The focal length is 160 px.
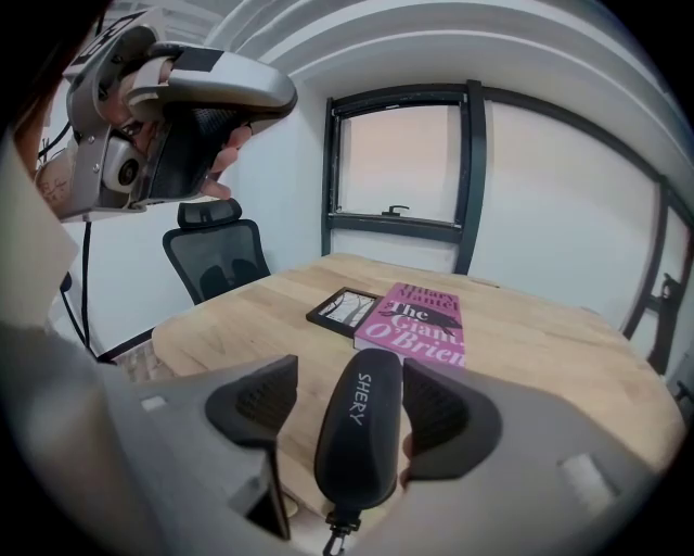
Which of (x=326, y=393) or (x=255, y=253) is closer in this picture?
(x=326, y=393)

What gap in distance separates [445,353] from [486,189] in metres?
0.96

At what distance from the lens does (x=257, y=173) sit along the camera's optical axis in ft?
3.32

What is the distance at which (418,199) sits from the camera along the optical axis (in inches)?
35.22

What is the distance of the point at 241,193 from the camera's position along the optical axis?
3.858ft

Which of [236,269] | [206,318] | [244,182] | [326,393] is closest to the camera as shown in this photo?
[326,393]

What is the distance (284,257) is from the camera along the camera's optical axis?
110.9 centimetres

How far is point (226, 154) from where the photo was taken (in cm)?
7.9

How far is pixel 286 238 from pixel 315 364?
981mm

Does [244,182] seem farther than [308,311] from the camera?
Yes

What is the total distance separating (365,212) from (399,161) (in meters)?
0.40

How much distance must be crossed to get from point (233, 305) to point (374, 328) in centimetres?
32.5

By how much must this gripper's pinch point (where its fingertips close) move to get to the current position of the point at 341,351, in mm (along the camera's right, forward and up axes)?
(-4, 135, -63)

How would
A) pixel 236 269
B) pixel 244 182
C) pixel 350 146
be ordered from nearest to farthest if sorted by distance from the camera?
1. pixel 236 269
2. pixel 350 146
3. pixel 244 182

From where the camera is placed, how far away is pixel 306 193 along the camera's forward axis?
967 millimetres

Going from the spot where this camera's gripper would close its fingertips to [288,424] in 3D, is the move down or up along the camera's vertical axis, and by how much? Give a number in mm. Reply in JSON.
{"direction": "down", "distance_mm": 104}

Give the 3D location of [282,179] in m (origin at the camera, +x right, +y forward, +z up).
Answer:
(-0.417, 0.916, 0.619)

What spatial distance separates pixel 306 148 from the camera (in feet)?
2.77

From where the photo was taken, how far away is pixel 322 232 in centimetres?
117.8

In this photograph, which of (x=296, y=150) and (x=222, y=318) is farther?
(x=296, y=150)

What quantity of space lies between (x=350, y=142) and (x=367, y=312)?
46.56 inches

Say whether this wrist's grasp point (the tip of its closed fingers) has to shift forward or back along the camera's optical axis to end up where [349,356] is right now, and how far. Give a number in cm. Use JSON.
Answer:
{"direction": "forward", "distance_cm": 12.3}

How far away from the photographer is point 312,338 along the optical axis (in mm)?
266

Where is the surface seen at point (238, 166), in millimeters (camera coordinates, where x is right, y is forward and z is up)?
(-957, 1109, 959)

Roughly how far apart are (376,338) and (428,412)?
0.564 ft

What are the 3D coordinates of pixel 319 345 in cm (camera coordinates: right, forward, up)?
(-4.6, 25.1, -11.2)

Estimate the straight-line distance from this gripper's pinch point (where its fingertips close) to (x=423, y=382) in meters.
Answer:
0.06
